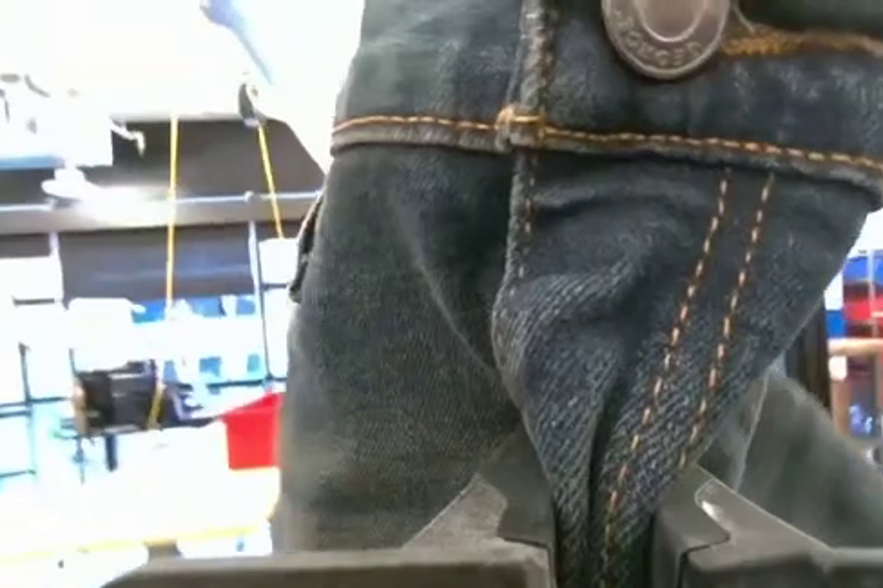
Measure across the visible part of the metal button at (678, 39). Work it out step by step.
Real size ~ 1.6 cm
Edge pixels: (611, 39), (718, 39)
Size in pixels = 718 - 611 = 107 px
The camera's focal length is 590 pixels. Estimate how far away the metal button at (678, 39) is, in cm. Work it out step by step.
Distance from the camera = focal length * real size / size in pixels = 590 * 1.6 / 107 = 8.8 cm
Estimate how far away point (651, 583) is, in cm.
6.9
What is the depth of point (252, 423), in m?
2.21
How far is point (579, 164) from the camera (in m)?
0.09
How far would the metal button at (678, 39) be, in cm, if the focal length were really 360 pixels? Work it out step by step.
Distance from the camera = focal length * real size / size in pixels = 360 * 1.6 / 107 = 5.4 cm
